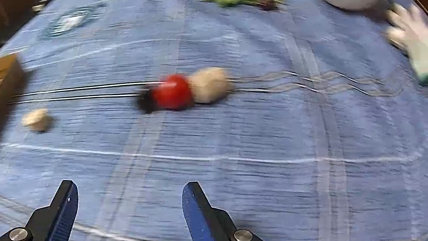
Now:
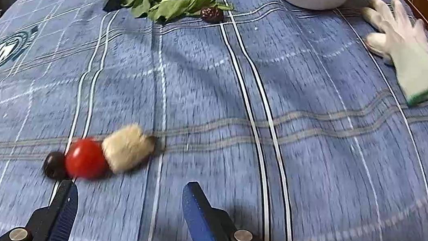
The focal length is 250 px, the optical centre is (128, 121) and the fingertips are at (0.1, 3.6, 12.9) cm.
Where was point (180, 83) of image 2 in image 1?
[248, 48]
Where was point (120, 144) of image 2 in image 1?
[209, 79]
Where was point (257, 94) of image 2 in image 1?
[310, 60]
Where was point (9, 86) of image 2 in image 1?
[83, 45]
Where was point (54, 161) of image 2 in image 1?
[142, 95]
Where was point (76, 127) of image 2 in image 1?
[161, 74]
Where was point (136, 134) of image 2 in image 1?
[221, 73]
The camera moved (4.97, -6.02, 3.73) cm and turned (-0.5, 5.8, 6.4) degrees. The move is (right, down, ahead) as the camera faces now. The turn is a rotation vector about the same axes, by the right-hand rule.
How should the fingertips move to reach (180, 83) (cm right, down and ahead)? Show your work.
In image 1: (248, 48)
Lens distortion: too large to triangulate
Depth by eye ≈ 21.1 cm
Right of the camera = (x - centre x) × depth / focal length = (180 - 128) × 21.1 / 250 = 4.4 cm
Down from the camera = (y - centre y) × depth / focal length = (83 - 121) × 21.1 / 250 = -3.2 cm
Offset = (right, down, depth) - fingertips = (4.4, -3.2, 21.1) - (0.1, 3.6, 12.9) = (4.3, -6.8, 8.2) cm
Between the fingers? no
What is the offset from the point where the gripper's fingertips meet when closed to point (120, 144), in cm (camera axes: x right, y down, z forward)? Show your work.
In image 1: (209, 79)
Lens distortion: small
Without the rotation = (209, 79) rotated by (0.5, -5.8, -6.4) degrees = (177, 71)
Disparity in y = 71 - 144 = -73 px
Pixels from centre = 71 - 121 = -50 px
Depth = (focal length × move down - pixels from centre × move ahead) / disparity = (250 × (-6.02) - (-50) × 3.73) / (-73) = (-1505 - (-186.5)) / (-73) = -1318.5 / (-73) = 18.1 cm
Right of the camera = (x - centre x) × depth / focal length = (120 - 128) × 18.1 / 250 = -0.6 cm
Down from the camera = (y - centre y) × depth / focal length = (144 - 121) × 18.1 / 250 = 1.7 cm
Offset = (right, down, depth) - fingertips = (-0.6, 1.7, 18.1) - (0.1, 3.6, 12.9) = (-0.7, -1.9, 5.2) cm
Between the fingers? no
